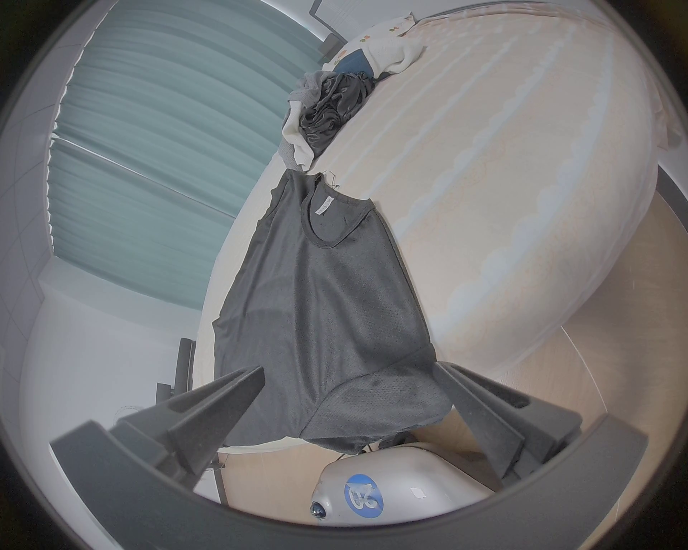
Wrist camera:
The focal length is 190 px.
[request] I want the depth gap: how far behind the surface at x=344, y=416 is the surface at x=413, y=128? (in centimetres) Answer in JSON.
[reply] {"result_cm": 5.3}
[request] How far does the camera sit from the surface at x=472, y=328? (in centimetres) Answer in JSON.
[reply] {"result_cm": 9.6}
[request] Which one is farther, camera-wise: the surface at x=187, y=315 or the surface at x=341, y=237? Answer in JSON.
[reply] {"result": "surface at x=187, y=315"}
[request] Estimate depth: the surface at x=218, y=175. (in centimetres) Answer in JSON.
[reply] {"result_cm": 124.3}
[request] the depth at the surface at x=237, y=170? (in centimetres) Answer in JSON.
[reply] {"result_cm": 128.5}
